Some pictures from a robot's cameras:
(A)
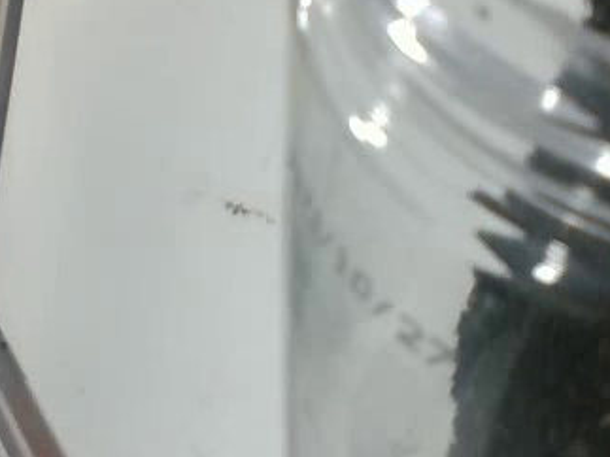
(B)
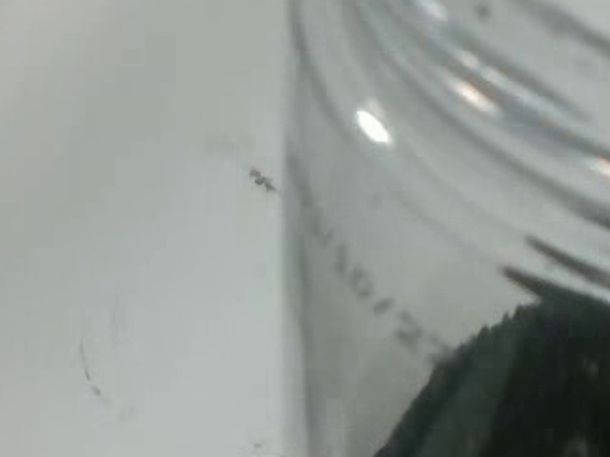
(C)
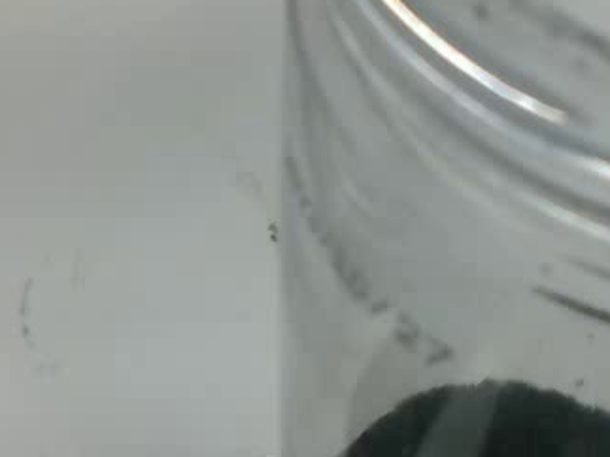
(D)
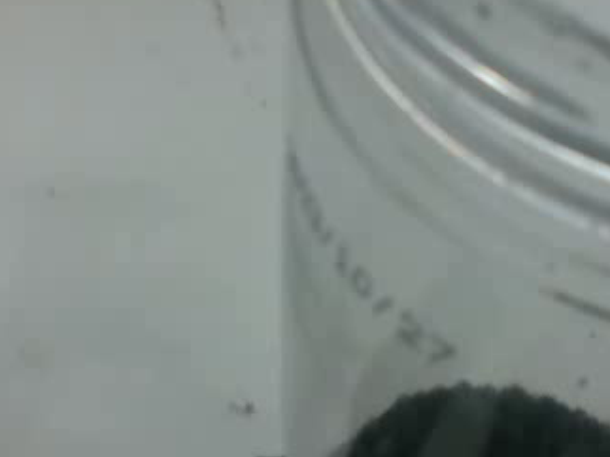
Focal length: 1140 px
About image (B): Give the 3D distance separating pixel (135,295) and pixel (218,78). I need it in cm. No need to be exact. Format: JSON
{"answer_cm": 11}

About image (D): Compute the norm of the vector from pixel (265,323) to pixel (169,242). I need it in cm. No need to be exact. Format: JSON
{"answer_cm": 5}

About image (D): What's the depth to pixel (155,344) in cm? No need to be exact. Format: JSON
{"answer_cm": 36}

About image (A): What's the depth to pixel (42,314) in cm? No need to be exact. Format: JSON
{"answer_cm": 66}

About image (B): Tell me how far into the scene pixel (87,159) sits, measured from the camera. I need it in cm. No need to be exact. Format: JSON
{"answer_cm": 57}

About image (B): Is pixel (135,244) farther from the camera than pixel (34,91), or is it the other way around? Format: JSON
{"answer": "pixel (34,91)"}

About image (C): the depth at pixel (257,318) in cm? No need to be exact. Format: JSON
{"answer_cm": 48}

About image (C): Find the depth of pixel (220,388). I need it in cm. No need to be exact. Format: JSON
{"answer_cm": 46}

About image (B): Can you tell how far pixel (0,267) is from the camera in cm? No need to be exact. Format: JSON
{"answer_cm": 57}

